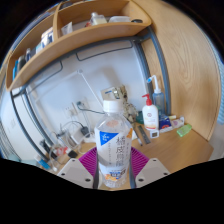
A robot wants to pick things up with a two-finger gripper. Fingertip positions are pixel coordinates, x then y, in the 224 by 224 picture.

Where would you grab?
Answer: [[147, 135], [162, 135]]

